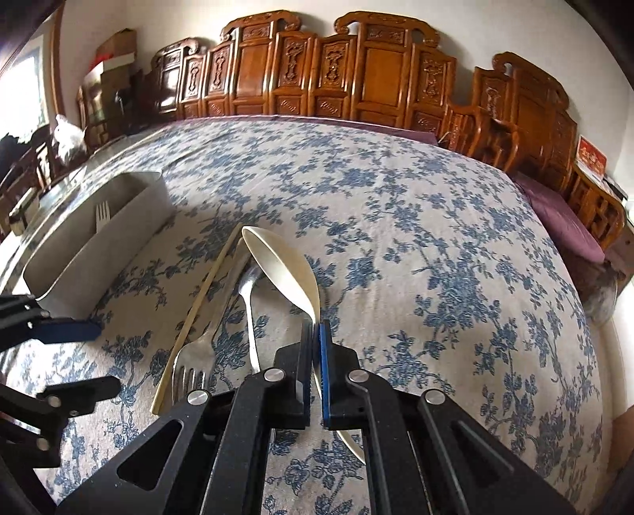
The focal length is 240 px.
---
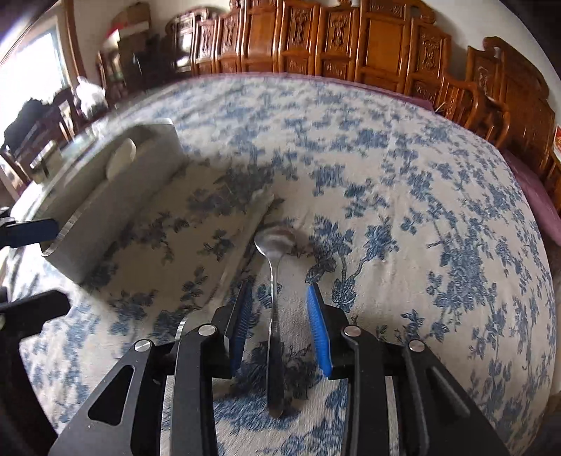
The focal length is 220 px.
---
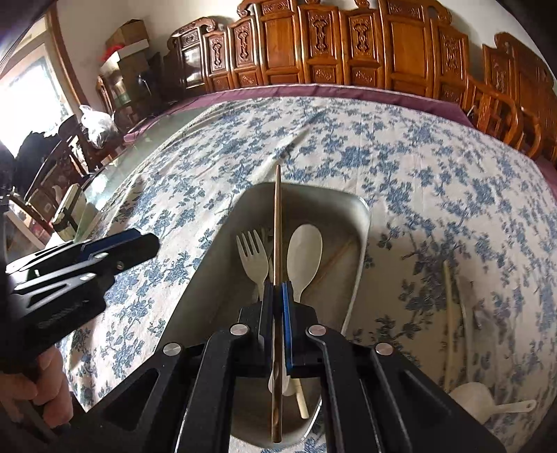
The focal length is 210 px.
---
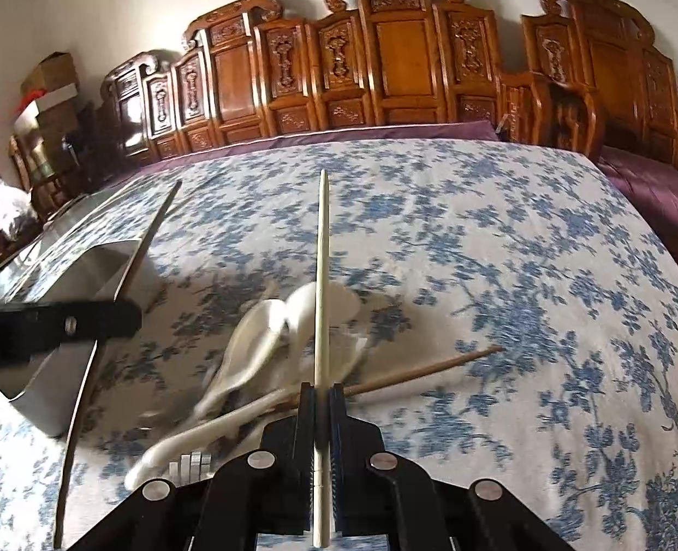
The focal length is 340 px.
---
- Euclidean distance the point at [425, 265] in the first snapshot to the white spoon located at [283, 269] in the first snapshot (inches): 5.6
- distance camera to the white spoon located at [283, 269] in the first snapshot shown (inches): 5.5
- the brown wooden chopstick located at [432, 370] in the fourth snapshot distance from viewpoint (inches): 7.7
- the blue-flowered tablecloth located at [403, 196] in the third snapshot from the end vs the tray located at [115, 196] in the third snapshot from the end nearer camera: tray
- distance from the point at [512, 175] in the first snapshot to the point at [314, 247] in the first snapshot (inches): 27.3
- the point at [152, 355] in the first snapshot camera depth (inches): 5.6
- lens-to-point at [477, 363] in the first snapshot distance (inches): 5.7
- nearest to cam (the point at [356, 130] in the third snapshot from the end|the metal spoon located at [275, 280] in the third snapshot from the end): metal spoon located at [275, 280] in the third snapshot from the end
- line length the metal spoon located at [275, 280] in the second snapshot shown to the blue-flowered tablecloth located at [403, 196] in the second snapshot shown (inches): 6.1
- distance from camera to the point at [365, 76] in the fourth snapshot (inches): 43.0
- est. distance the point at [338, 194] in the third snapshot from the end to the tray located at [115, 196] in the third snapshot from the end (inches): 8.5
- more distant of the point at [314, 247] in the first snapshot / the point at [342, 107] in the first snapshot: point at [342, 107] in the first snapshot
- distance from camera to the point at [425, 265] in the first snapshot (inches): 8.4
